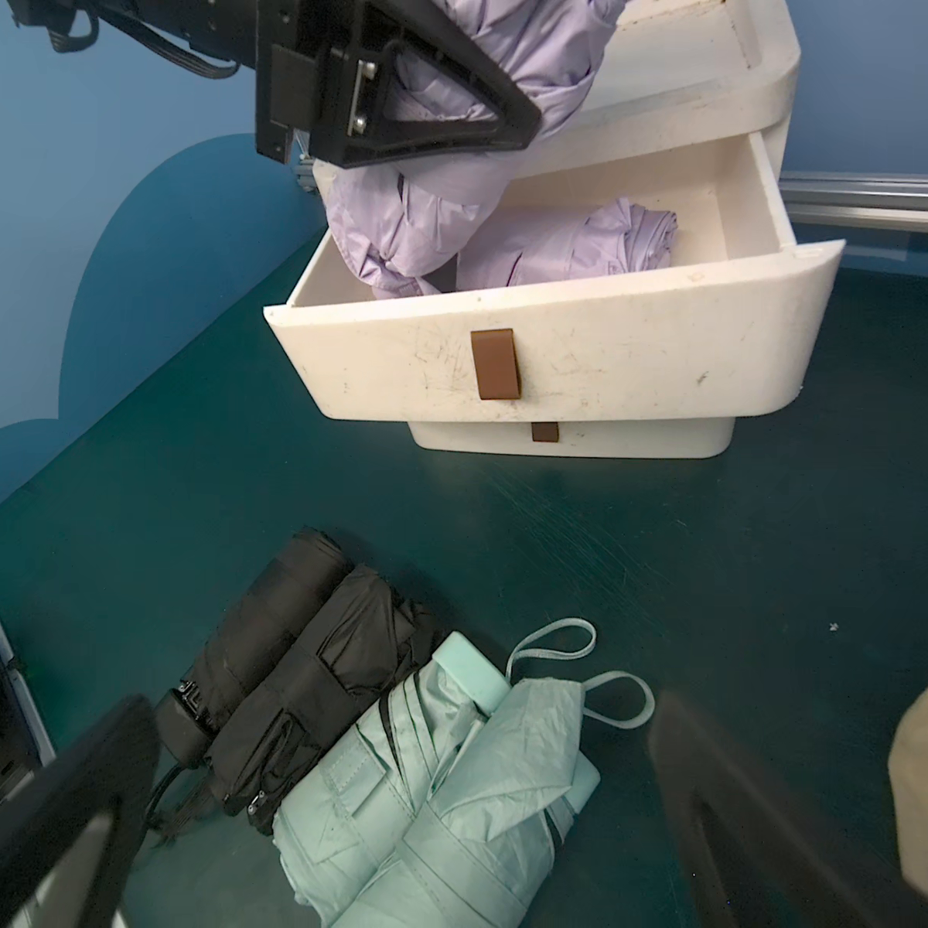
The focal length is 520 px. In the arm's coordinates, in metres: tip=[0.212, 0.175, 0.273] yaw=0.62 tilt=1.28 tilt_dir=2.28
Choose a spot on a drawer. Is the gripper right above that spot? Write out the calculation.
Drawer: at (615, 345)
Going straight down, the gripper lands at: (544, 926)
Offset right in the picture ≈ 0.087 m
Offset up in the picture ≈ 0.170 m
Picture right, in the arm's axes = (cos(yaw), sin(yaw)) = (cos(0.62), sin(0.62)) = (0.814, 0.581)
Picture up, in the arm's axes = (-sin(yaw), cos(yaw)) = (-0.581, 0.814)
Move = offset right · picture right + offset up · picture up = 0.087 · (0.814, 0.581) + 0.170 · (-0.581, 0.814) = (-0.028, 0.189) m
Goal = tip + move = (0.212, 0.175) + (-0.028, 0.189) = (0.184, 0.364) m
Distance to move = √((-0.028)² + 0.189²) = 0.191 m
Lined up (within 0.02 m)? 0.191 ≥ 0.02, so no
